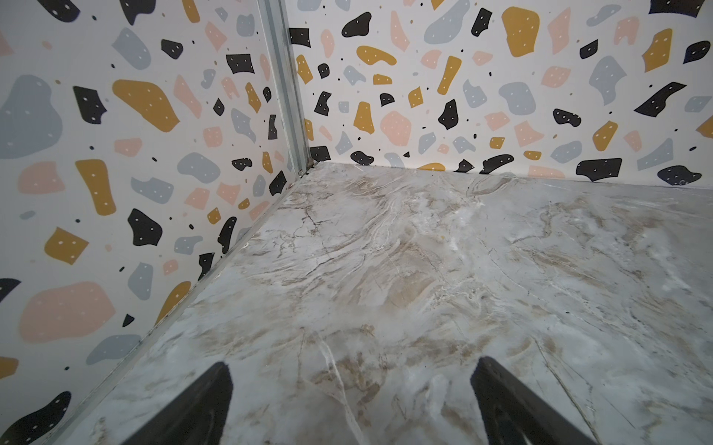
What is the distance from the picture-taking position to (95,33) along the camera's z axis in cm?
22.7

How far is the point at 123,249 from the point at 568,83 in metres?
0.61

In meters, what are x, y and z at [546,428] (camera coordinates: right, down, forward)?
(0.048, 0.045, 0.061)

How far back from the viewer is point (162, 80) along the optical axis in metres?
0.28

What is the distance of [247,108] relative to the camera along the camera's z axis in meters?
0.41

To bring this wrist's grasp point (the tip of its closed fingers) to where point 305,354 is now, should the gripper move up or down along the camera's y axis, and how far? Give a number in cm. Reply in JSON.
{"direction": "down", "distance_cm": 4.8}

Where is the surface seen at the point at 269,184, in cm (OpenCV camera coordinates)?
(-16.1, -8.6, 48.7)

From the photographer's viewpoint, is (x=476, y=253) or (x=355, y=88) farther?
(x=355, y=88)

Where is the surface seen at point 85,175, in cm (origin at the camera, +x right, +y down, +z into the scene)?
(-24.9, -4.9, 23.2)

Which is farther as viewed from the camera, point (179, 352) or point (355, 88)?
point (355, 88)

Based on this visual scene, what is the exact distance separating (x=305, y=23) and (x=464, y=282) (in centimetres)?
45.5

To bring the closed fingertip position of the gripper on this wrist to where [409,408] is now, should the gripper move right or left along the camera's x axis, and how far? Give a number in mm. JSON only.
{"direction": "right", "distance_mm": 42}

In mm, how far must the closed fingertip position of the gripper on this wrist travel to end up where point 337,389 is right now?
117

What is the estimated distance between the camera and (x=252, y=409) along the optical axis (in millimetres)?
186

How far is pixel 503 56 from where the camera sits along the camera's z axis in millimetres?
367

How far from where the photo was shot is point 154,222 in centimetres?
29.5

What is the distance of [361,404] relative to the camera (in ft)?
0.60

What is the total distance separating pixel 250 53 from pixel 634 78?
0.55m

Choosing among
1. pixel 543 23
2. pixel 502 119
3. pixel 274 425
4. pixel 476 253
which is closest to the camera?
pixel 274 425

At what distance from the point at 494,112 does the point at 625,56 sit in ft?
0.50

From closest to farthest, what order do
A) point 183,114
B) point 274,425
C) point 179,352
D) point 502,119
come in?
point 274,425 < point 179,352 < point 183,114 < point 502,119

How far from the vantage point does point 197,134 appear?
33.2cm

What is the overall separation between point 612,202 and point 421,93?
31.2 cm

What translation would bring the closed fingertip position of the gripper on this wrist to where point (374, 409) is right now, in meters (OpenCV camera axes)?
(0.017, 0.069, 0.086)

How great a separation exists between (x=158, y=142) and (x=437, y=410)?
1.227ft

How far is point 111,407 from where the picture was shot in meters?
0.20

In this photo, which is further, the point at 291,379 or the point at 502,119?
the point at 502,119
